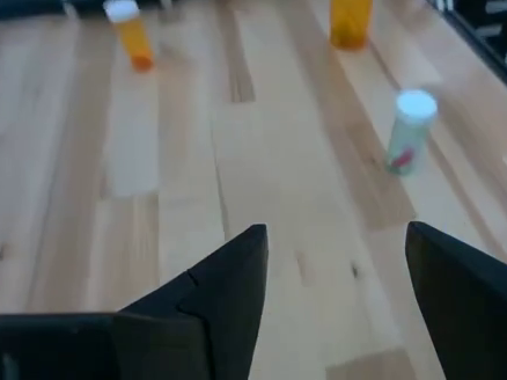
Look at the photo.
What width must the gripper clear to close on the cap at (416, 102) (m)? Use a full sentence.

Measured across, the cap at (416, 102) comes to 0.026 m.

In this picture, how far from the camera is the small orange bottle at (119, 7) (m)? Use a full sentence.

The estimated depth of the small orange bottle at (119, 7) from the camera is 0.326 m.

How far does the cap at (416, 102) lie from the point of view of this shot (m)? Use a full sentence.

The distance between the lens and the cap at (416, 102) is 0.244 m.

